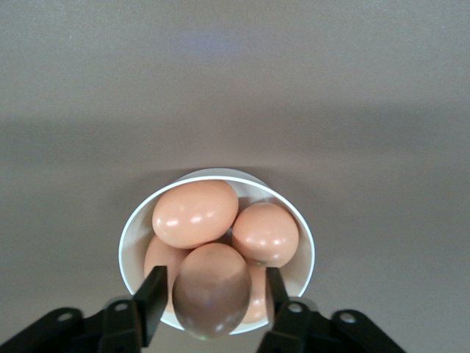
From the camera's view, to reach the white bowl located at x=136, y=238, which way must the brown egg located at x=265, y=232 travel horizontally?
left
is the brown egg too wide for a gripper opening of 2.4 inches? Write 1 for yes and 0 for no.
0
